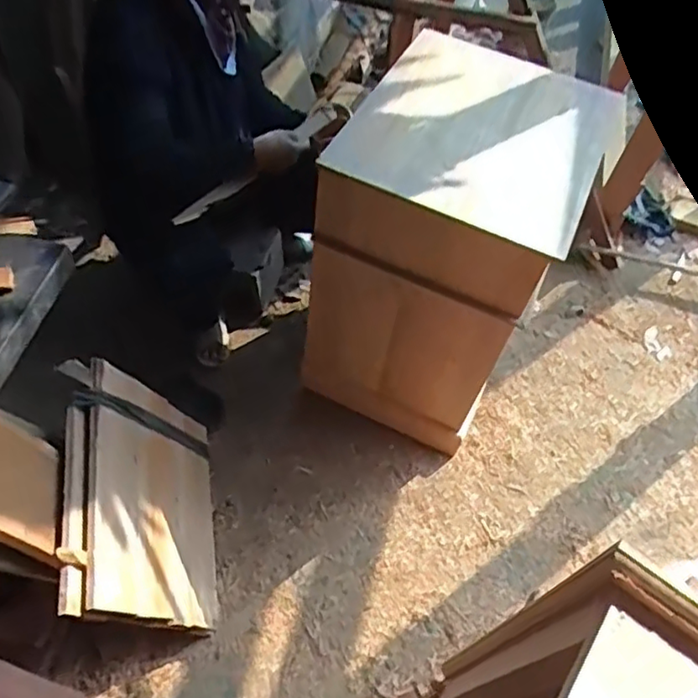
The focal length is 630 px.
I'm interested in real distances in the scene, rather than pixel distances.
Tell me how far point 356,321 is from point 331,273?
0.489ft

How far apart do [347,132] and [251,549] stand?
3.095 feet

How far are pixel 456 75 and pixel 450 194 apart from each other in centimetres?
33.9

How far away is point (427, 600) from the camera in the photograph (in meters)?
1.376

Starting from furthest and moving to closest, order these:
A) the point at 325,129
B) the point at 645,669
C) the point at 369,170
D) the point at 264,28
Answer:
the point at 264,28, the point at 325,129, the point at 369,170, the point at 645,669

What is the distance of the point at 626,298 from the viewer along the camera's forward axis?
1.944 metres

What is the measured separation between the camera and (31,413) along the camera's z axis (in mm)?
1158

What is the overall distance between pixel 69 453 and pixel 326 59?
1758 mm

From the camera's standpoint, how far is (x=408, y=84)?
46.49 inches

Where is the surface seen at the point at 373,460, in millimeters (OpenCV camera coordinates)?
(61, 275, 1554)

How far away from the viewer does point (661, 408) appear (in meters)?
1.730

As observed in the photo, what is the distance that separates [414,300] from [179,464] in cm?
64.1

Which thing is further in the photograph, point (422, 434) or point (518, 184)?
point (422, 434)

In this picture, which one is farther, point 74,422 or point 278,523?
point 278,523

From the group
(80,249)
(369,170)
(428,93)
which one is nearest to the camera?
(369,170)

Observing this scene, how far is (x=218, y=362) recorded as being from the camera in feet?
5.755

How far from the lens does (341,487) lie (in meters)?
1.529

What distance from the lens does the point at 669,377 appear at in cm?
178.5

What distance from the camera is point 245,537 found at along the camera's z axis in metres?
1.464

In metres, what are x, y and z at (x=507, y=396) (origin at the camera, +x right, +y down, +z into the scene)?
(0.423, 0.126, 1.671)

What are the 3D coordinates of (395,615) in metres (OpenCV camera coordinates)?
(0.100, 0.572, 1.350)

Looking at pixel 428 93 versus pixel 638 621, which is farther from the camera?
pixel 428 93

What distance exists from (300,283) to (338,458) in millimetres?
553
